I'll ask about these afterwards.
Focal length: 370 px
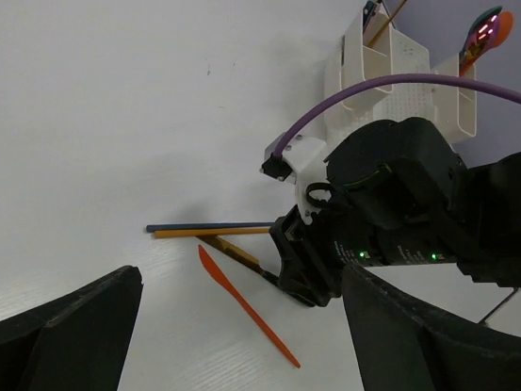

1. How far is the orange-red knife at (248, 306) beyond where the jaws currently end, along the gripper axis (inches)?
roughly 4.8 in
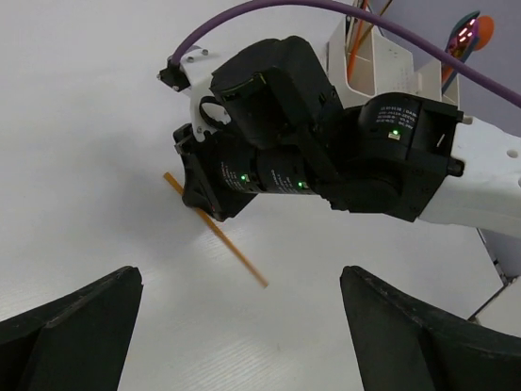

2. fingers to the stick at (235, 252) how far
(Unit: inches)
roughly 12.3 in
